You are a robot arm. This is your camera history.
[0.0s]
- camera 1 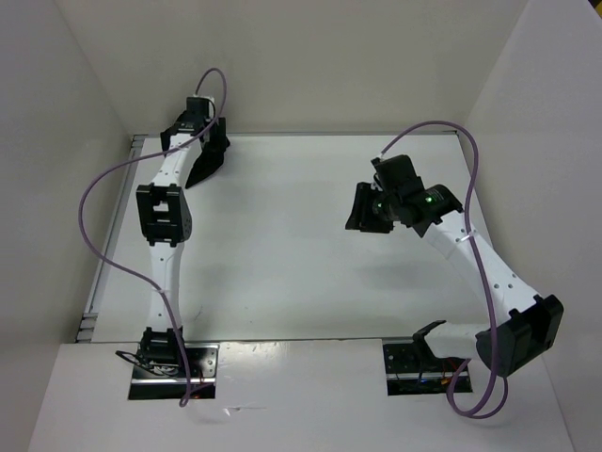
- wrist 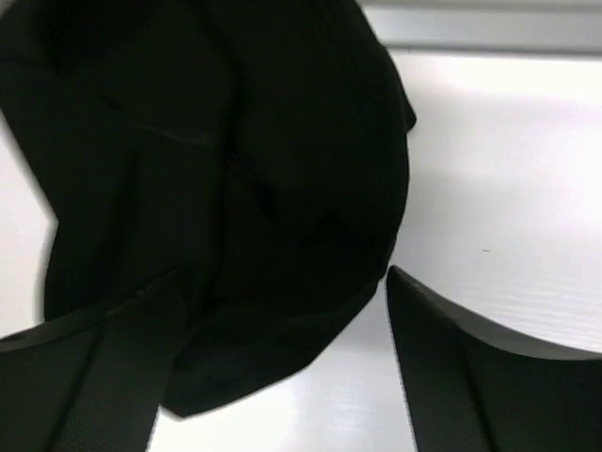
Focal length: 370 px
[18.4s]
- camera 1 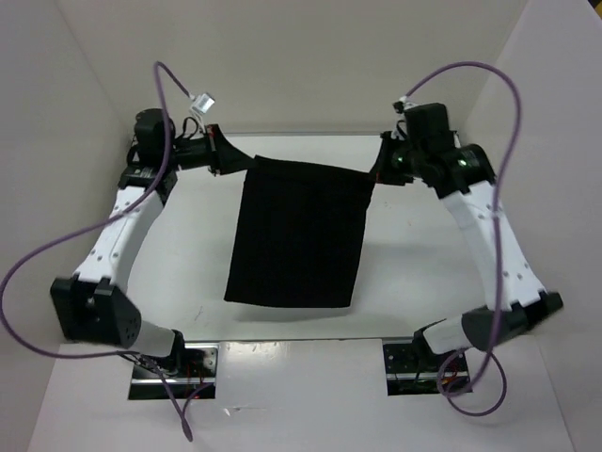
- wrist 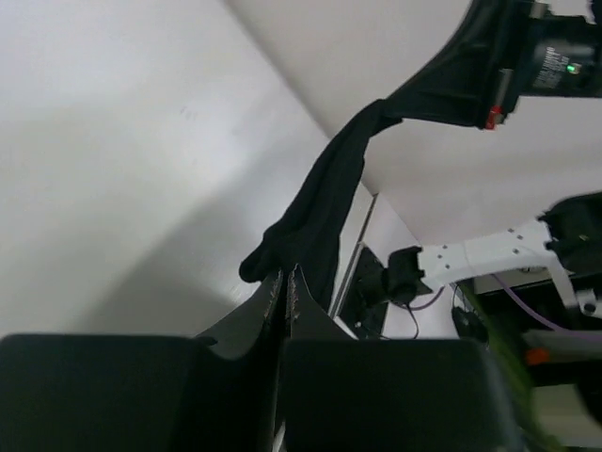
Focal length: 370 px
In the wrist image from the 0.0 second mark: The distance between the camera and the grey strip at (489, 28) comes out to 0.193 metres.
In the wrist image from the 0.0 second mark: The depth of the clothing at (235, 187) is 0.212 metres.
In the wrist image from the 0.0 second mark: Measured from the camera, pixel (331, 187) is 0.202 metres away.
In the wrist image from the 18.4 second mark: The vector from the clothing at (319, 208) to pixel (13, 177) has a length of 0.361 metres.
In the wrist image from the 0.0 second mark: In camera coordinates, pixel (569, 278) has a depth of 0.200 metres.
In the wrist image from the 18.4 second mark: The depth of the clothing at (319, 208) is 0.189 metres.
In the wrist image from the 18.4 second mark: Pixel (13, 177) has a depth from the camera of 0.376 metres.
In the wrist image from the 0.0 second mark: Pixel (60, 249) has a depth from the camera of 0.229 metres.
